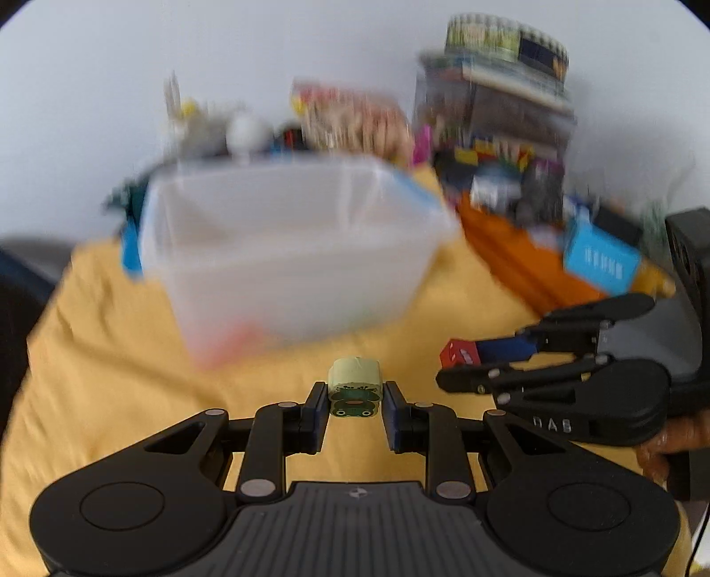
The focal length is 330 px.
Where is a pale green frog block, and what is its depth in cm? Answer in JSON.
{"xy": [355, 391], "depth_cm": 14.3}
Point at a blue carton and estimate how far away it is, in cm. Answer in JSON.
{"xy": [604, 262], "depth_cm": 31.3}
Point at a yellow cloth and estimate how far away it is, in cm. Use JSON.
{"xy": [111, 377], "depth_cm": 23.5}
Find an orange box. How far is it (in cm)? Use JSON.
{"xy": [524, 258], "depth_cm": 43.0}
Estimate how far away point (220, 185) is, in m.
0.316
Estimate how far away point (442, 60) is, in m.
0.510
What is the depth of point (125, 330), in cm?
28.7
